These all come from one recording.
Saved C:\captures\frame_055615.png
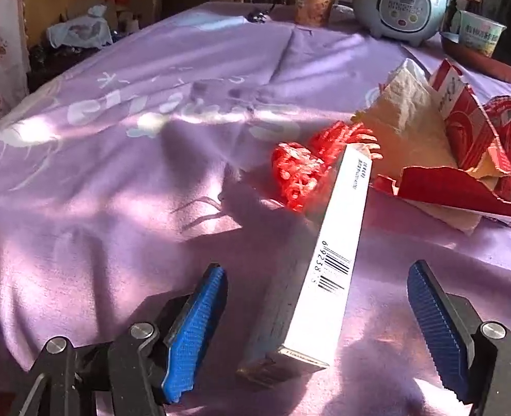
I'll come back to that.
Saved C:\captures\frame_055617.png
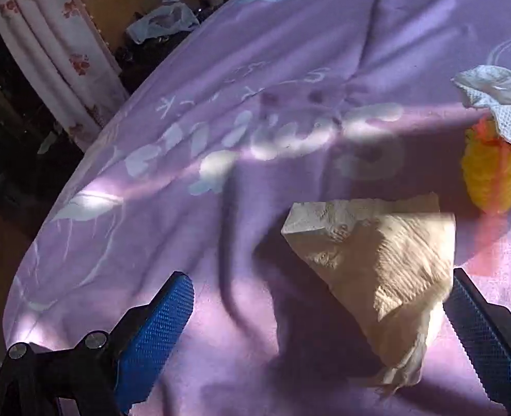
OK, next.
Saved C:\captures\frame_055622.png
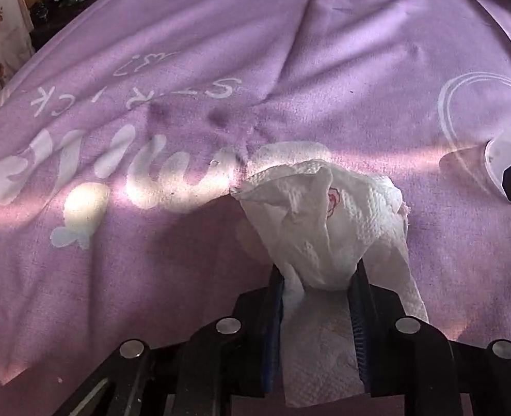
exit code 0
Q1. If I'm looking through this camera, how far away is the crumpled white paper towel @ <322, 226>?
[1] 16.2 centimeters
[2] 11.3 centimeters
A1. 2

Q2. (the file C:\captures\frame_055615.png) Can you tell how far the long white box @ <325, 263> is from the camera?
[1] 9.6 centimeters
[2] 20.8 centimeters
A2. 1

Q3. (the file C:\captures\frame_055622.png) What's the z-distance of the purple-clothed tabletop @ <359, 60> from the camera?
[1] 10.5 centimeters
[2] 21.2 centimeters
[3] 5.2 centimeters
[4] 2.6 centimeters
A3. 2

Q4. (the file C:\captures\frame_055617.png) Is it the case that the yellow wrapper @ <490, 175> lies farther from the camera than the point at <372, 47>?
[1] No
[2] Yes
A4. 1

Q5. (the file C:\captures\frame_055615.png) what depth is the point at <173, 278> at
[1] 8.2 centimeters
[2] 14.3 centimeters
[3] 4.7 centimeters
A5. 2

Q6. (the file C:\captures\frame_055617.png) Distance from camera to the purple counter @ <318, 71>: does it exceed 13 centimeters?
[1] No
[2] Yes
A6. 2

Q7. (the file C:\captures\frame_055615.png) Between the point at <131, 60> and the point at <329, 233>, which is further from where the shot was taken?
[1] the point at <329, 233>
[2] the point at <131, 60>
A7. 2

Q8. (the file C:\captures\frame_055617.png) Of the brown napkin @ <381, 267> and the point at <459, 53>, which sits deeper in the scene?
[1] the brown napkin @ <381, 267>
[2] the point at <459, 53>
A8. 2

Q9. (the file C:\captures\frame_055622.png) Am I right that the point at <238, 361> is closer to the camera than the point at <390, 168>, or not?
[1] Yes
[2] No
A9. 1

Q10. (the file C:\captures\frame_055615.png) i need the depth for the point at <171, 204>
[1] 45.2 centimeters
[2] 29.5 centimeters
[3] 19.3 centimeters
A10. 3

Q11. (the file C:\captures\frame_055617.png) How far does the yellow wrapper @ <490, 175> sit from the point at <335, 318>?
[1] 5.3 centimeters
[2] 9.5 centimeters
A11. 2

